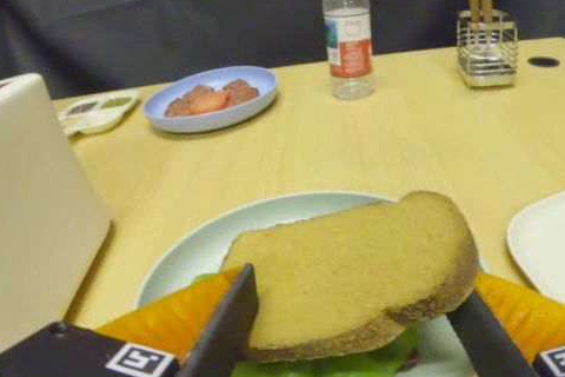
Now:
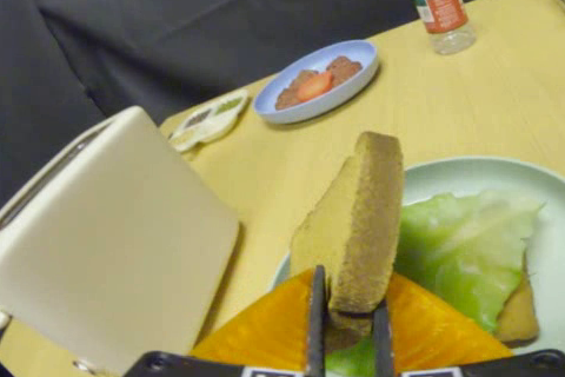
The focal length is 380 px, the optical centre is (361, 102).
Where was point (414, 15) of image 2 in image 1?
[322, 56]
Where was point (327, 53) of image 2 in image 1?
[228, 73]
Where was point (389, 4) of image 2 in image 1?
[297, 40]
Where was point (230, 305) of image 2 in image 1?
[95, 298]
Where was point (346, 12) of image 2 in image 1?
[254, 38]
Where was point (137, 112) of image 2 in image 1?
[34, 79]
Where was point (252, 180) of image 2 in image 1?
[125, 182]
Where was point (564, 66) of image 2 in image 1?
[452, 126]
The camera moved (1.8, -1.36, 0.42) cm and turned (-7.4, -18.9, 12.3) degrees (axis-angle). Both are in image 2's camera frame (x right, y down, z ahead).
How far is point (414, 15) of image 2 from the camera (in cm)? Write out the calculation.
Match in image 1: (322, 56)
Lens distortion: too large to triangulate
Estimated depth ≈ 81.0 cm
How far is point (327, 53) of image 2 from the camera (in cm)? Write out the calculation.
Match in image 1: (228, 73)
Lens distortion: too large to triangulate
Estimated depth ≈ 65.3 cm
